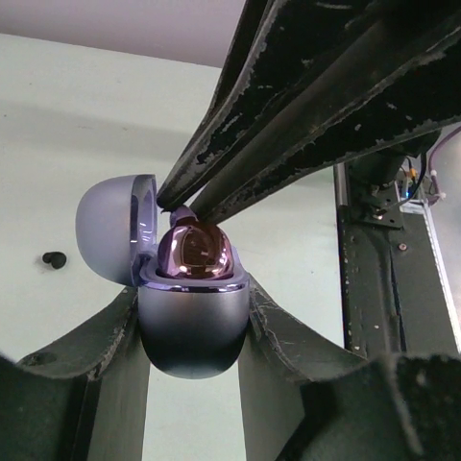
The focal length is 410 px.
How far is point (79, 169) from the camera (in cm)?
58.3
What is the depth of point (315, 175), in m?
0.62
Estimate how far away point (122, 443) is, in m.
0.09
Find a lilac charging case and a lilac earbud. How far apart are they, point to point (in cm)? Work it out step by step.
Lilac charging case: at (191, 311), depth ~ 9.5 cm
Lilac earbud: at (194, 254), depth ~ 10.1 cm
Difference across the image ~ 1.3 cm
Depth difference = 10.1 - 9.5 = 0.6 cm
Total distance = sqrt(difference across the image**2 + depth difference**2) = sqrt(1.3**2 + 0.6**2) = 1.4 cm
